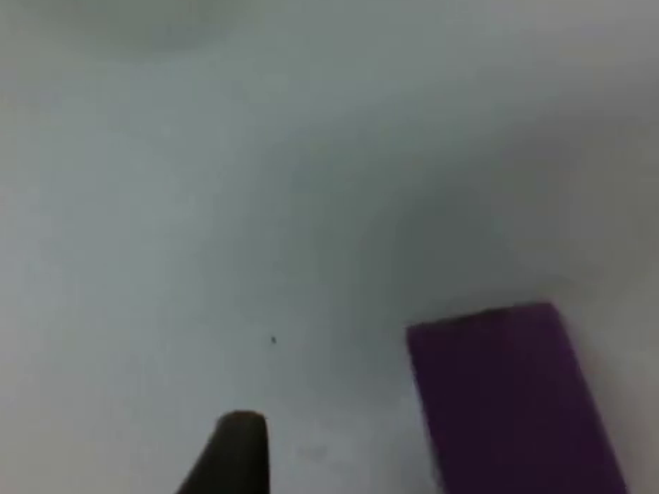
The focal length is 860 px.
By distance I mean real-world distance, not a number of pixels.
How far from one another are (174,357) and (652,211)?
0.094 metres

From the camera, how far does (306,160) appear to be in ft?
0.518

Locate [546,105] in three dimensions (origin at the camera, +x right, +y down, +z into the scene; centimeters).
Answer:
(3.9, -2.6, 15.8)

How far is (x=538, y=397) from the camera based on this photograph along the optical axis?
153 millimetres

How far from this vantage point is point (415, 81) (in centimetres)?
15.6

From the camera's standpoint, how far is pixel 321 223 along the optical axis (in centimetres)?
16.1

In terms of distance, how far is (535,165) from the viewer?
0.161 m

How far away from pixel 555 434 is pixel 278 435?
0.174 ft

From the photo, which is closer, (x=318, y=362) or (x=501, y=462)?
(x=501, y=462)

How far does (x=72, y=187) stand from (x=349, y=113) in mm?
53

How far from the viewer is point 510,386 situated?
155mm

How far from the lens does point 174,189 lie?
0.158 metres

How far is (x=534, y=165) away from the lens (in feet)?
0.527

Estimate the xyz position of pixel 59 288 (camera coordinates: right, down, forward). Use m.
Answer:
(-0.051, 0.008, 0.161)

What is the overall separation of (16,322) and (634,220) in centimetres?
11.8

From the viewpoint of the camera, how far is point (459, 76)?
156mm

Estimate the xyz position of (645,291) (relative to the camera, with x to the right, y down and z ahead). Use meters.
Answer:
(0.060, 0.008, 0.167)

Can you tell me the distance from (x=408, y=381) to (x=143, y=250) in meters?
0.057

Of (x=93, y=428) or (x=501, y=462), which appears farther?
(x=93, y=428)

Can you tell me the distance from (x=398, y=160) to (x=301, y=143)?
1.8 centimetres
